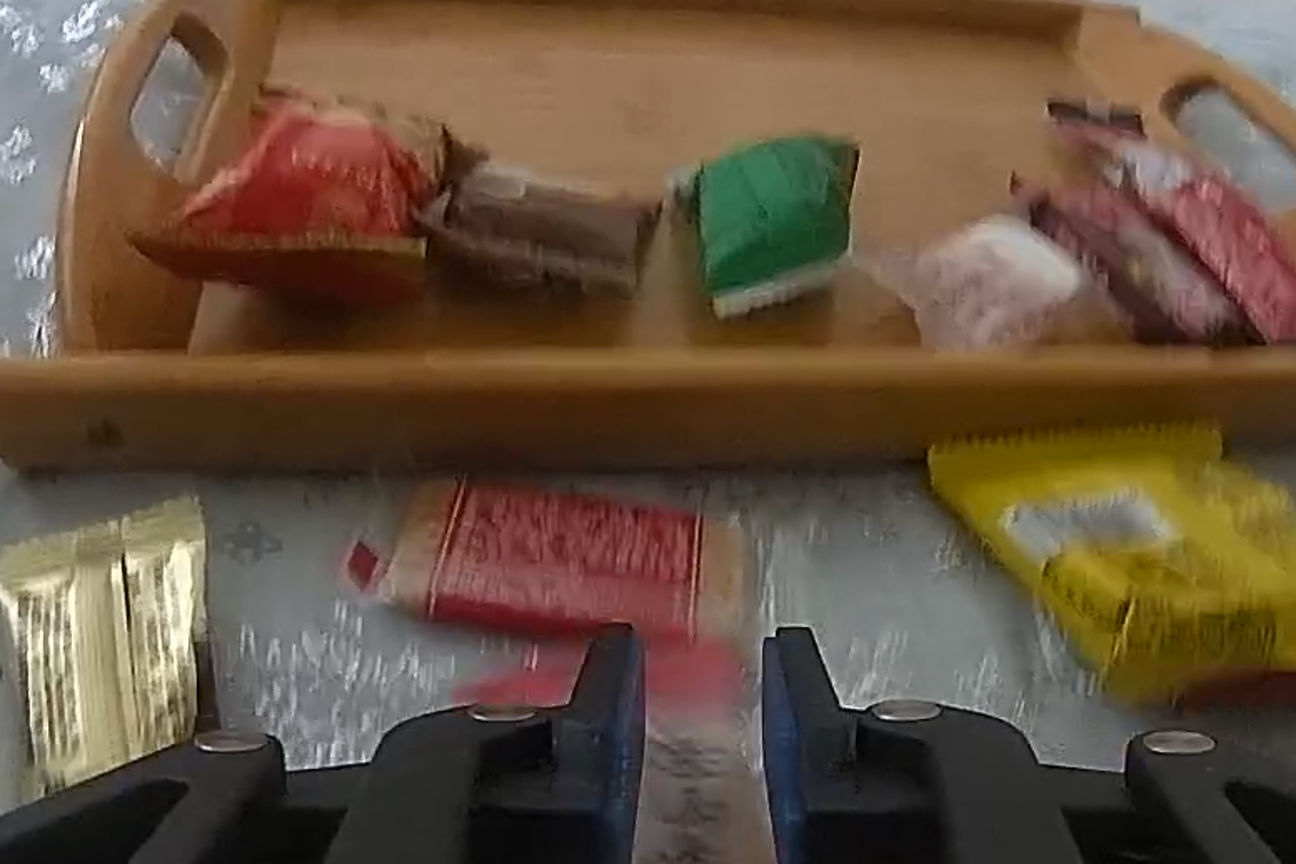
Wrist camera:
Operator: The beige packet at (102,601) stays put; if you carried the red snack bar at (491,556) there, would you move it right or left across the image?
Robot: left
Operator: Horizontally, relative to the bamboo tray at (584,67), is the yellow packet at (1178,571) left or right in the picture?
Robot: right
Operator: Against the yellow packet at (1178,571), is the bamboo tray at (584,67) nearer to or farther from the camera? Reply closer or farther.
Robot: farther
